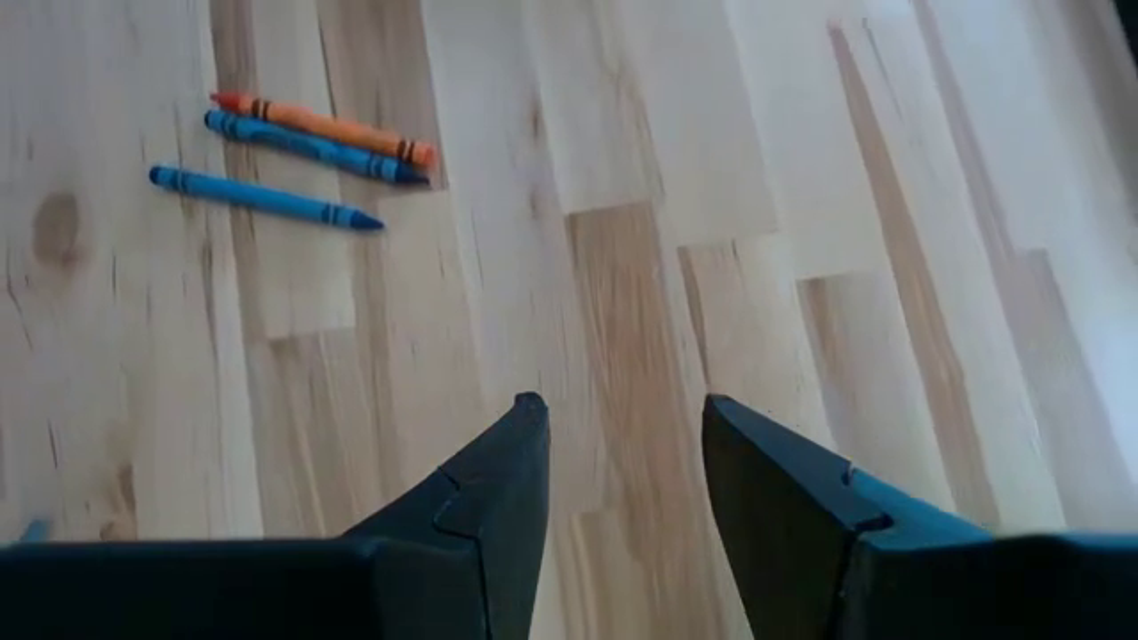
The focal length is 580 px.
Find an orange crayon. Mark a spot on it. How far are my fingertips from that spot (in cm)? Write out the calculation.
Where the fingertips would meet: at (635, 418), depth ≈ 10.9 cm
Orange crayon: at (381, 141), depth ≈ 23.2 cm
Ahead = object depth − fingertip depth = 23.2 − 10.9 = 12.3 cm
Right of the fingertips ≈ -9.0 cm
Down from the fingertips ≈ -9.1 cm
Distance = √(ahead² + right² + down²) = √(12.3² + (-9.0)² + (-9.1)²) = 17.8 cm
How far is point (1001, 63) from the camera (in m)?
0.263
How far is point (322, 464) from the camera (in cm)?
21.8
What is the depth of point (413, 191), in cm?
23.7
